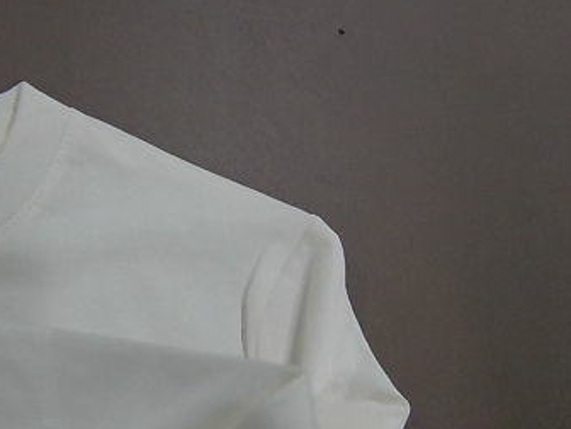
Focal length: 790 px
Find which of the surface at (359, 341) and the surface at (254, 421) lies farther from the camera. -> surface at (359, 341)
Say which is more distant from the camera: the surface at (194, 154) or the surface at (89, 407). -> surface at (194, 154)
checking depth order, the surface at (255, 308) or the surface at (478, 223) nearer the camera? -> surface at (255, 308)
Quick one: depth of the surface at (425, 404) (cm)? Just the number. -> 34.3
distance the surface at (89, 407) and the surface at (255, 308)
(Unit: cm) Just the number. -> 9.4
